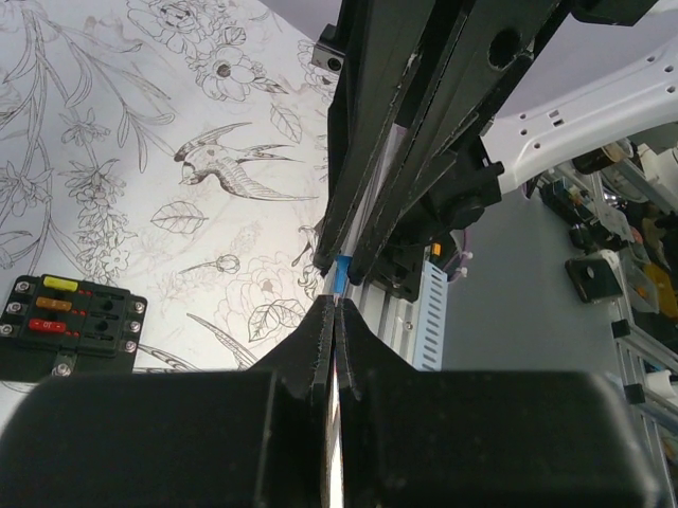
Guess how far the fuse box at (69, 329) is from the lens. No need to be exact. 27 cm.
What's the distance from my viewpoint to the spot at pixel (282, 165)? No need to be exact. 47 cm.
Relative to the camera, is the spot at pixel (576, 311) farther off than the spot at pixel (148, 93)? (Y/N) Y.
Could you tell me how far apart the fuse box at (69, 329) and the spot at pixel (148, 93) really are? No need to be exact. 25 cm.
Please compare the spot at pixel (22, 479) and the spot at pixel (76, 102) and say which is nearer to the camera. The spot at pixel (22, 479).
